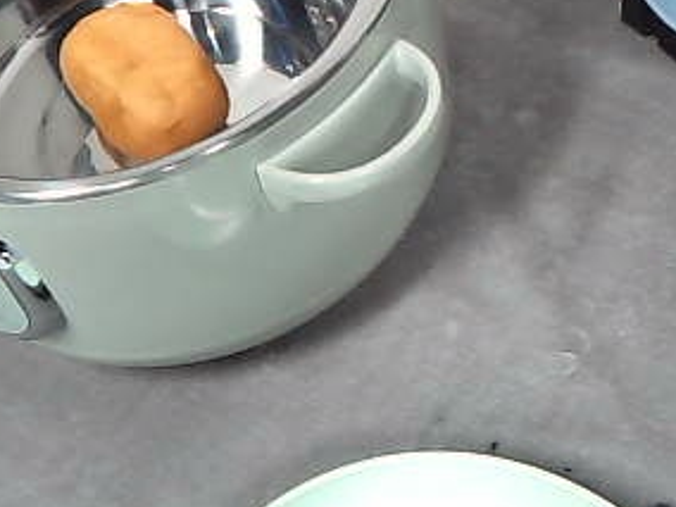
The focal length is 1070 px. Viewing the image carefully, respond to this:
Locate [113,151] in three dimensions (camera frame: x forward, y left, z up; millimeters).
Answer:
(466, 98, 45)

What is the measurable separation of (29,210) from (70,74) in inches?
4.64

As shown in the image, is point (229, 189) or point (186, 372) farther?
point (186, 372)

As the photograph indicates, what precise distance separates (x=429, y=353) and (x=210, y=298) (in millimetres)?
102

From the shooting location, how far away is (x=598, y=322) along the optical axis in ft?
1.457

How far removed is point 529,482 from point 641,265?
11.9cm

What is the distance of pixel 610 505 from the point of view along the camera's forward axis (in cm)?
37.3

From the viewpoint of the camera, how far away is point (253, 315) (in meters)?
0.414

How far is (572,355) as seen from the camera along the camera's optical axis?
0.438 meters

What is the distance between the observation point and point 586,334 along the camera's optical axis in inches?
17.41

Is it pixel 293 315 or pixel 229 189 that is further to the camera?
pixel 293 315

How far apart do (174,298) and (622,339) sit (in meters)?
0.179

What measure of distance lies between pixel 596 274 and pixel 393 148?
0.118 metres

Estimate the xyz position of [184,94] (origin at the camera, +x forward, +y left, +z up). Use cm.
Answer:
(43.0, 6.2, 6.4)

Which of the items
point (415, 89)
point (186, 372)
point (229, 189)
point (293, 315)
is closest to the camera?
point (229, 189)

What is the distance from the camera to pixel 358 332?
1.509ft

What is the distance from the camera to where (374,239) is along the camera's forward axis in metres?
0.422

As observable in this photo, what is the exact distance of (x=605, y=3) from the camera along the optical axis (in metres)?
0.543

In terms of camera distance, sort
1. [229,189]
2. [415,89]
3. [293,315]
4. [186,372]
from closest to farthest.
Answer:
[229,189] < [415,89] < [293,315] < [186,372]

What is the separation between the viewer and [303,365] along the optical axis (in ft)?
1.493

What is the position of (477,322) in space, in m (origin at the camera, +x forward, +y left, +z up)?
(0.453, -0.058, -0.029)

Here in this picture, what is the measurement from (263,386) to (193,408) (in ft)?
0.101
